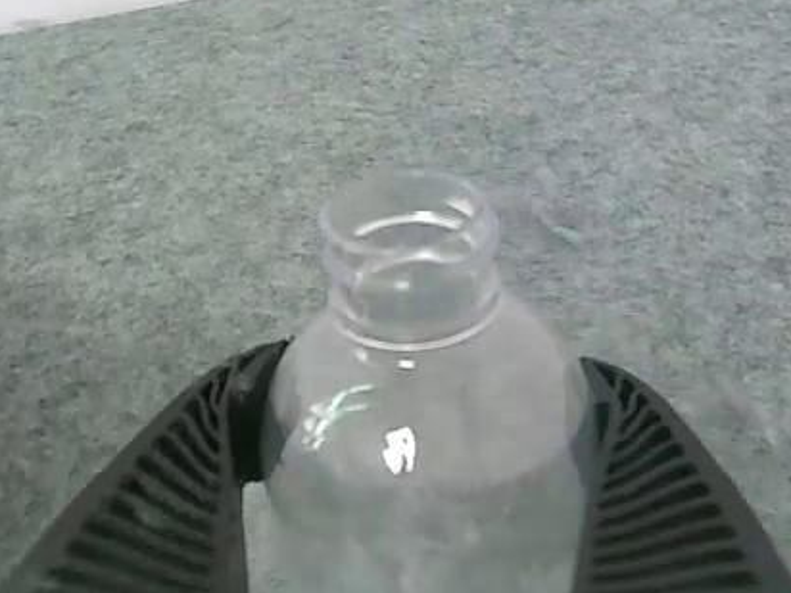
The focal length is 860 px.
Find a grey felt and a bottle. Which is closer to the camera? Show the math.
Grey felt: at (742, 118), depth ≈ 33.6 cm
Bottle: at (431, 440), depth ≈ 10.6 cm
Comparison: 10.6 < 33.6
Answer: bottle
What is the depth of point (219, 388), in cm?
11.6
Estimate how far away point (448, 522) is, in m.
0.105
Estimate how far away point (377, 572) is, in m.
0.109
